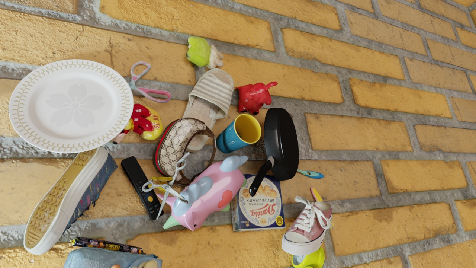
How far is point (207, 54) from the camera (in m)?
0.955
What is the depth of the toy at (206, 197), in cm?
77.3
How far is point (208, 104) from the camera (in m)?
0.887
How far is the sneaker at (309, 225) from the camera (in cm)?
90.5
